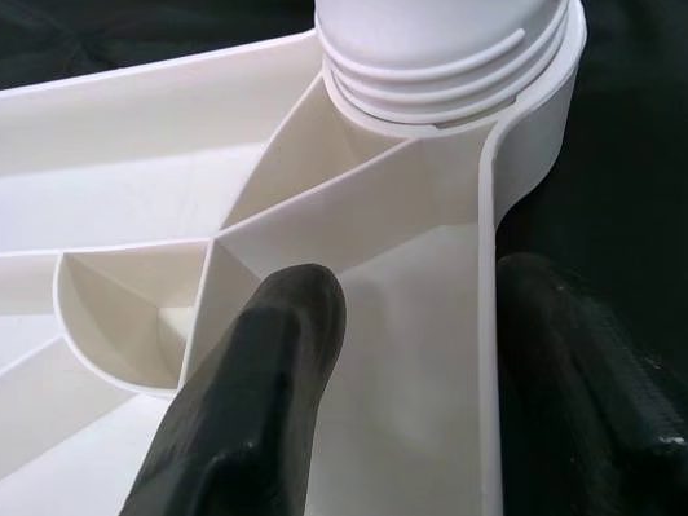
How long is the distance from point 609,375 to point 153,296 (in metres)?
0.115

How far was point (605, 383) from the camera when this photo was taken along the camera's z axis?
0.060 meters

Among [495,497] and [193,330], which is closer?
[495,497]

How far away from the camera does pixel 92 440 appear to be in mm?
152

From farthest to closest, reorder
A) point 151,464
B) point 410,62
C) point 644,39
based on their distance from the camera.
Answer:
point 644,39 > point 410,62 > point 151,464

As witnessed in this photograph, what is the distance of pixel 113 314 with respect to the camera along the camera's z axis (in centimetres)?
14.0

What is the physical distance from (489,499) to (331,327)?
3.5 cm

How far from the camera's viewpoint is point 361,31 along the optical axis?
9.0 cm

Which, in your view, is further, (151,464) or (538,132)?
(538,132)

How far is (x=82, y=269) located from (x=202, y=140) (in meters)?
0.062

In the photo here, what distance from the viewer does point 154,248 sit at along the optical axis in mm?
135

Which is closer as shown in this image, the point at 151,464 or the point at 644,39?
the point at 151,464

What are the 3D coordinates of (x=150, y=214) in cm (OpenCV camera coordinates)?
(-6.5, -1.5, 18.0)

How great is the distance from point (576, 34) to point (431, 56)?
3.1 centimetres

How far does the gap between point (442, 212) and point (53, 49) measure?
7.03 inches

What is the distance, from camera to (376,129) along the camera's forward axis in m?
0.105

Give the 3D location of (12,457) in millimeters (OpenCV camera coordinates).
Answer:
(-92, 56, 152)

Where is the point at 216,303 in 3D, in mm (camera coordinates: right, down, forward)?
(-29, 10, 120)

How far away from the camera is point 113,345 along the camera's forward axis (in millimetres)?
139

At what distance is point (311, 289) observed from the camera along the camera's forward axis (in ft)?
0.286

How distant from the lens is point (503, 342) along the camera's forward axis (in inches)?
3.36

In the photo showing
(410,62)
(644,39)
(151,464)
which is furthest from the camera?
(644,39)

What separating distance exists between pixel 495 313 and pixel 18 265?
138mm
